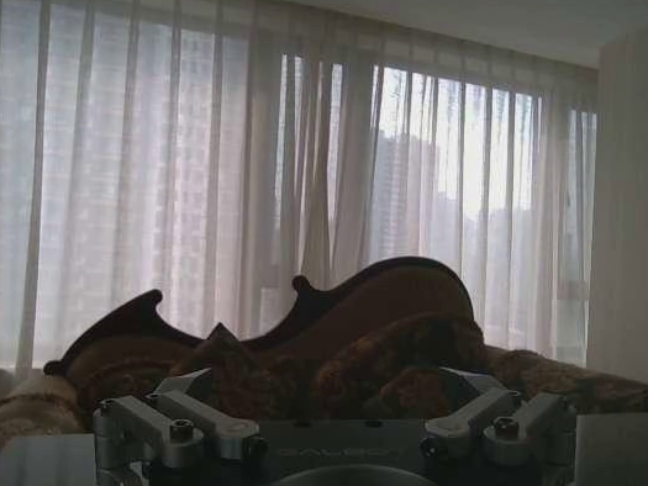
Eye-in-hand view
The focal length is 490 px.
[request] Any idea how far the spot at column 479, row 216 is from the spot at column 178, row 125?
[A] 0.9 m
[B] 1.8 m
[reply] [B]
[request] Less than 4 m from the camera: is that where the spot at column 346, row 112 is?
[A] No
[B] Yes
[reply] [B]
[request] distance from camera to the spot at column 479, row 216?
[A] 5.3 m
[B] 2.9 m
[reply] [B]
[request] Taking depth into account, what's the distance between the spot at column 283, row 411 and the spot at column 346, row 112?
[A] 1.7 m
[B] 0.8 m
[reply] [A]
